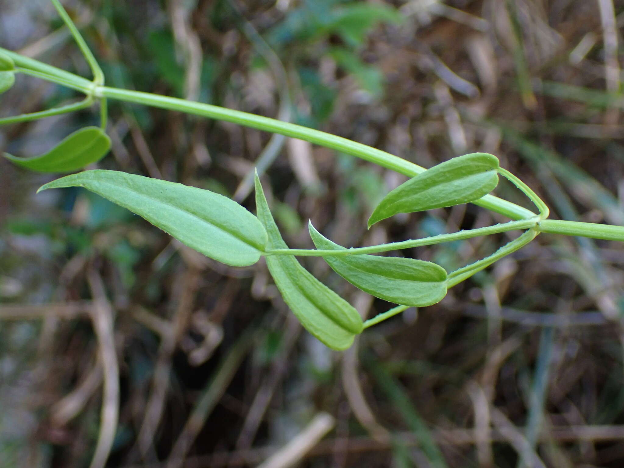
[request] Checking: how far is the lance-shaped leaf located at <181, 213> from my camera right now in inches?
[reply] Roughly 4.6 in.
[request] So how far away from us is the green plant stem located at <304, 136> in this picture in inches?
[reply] I'd estimate 5.0 in.
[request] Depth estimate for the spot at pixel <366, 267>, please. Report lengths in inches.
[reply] 4.8 in or so.
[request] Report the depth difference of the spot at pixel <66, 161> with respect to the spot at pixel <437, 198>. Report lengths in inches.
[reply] 1.2 in behind.
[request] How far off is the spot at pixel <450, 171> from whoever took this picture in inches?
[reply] The depth is 4.7 in.
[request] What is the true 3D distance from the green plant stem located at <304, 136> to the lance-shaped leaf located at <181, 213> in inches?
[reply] They're about 1.0 in apart.
